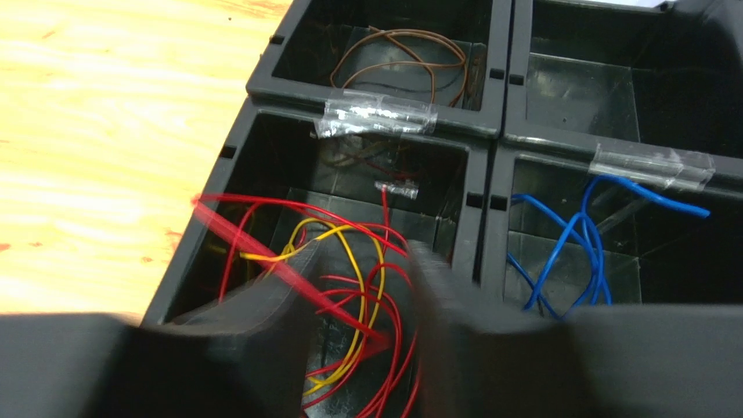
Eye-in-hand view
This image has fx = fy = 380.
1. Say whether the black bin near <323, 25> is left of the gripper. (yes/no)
yes
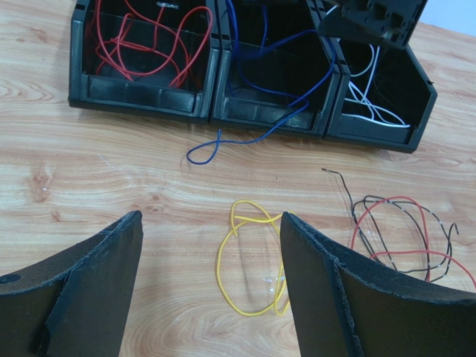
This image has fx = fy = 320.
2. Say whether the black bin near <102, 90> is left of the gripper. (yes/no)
yes
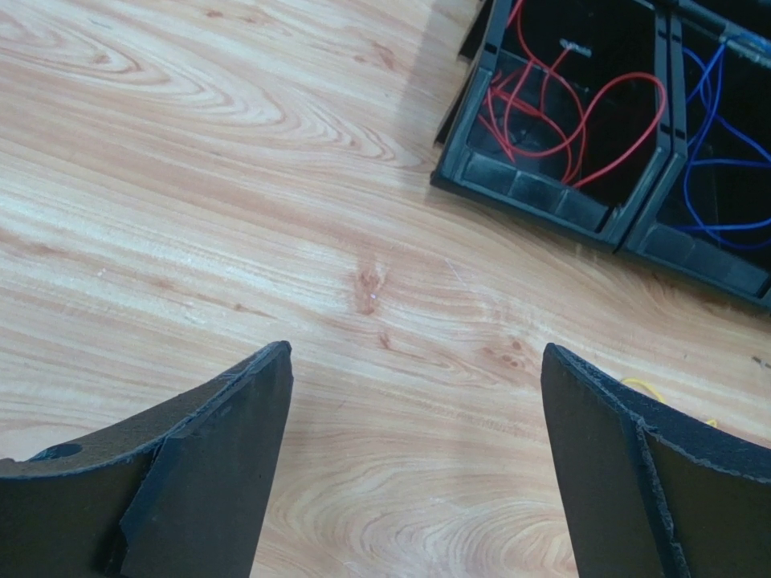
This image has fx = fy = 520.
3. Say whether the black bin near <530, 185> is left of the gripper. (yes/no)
no
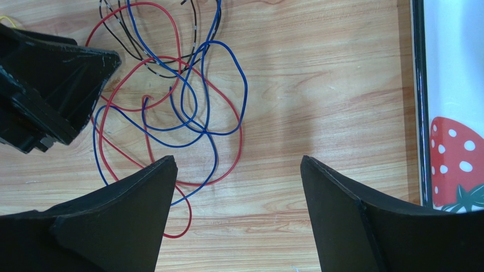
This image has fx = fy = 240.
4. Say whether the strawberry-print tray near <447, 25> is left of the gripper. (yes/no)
no
